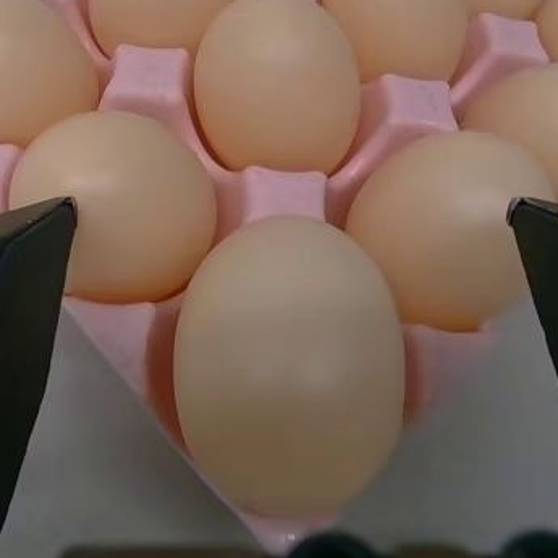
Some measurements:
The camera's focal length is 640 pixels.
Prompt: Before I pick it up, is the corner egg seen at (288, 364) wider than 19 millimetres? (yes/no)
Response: yes

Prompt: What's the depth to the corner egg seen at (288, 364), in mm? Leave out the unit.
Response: 86

